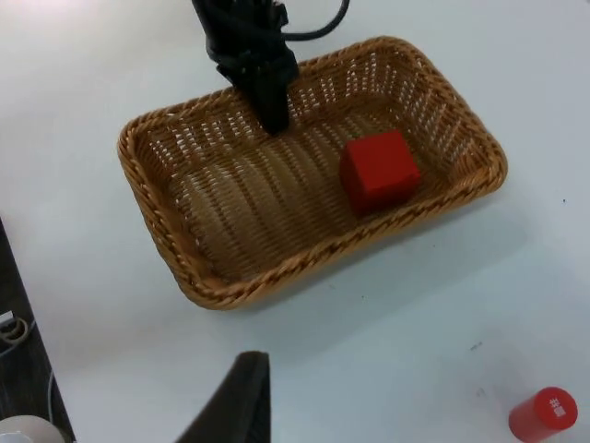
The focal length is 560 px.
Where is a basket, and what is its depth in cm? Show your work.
Position in the image: (313, 175)
Opposite edges: (148, 230), (457, 92)
Span in pixels = sqrt((457 - 148)^2 + (230 - 92)^2) = 338 px
Real span ≈ 30.9 cm
Distance from the camera = focal length * real span / span in pixels = 560 * 30.9 / 338 = 51.2 cm
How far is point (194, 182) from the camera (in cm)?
54.1
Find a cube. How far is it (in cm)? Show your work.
Position in the image: (378, 172)
Opposite edges: (367, 135), (390, 206)
Span in pixels = sqrt((390 - 367)^2 + (206 - 135)^2) = 75 px
Real span ≈ 6.7 cm
Distance from the camera = focal length * real span / span in pixels = 560 * 6.7 / 75 = 50.0 cm
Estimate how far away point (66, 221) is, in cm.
53.8
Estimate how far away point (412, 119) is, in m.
0.57
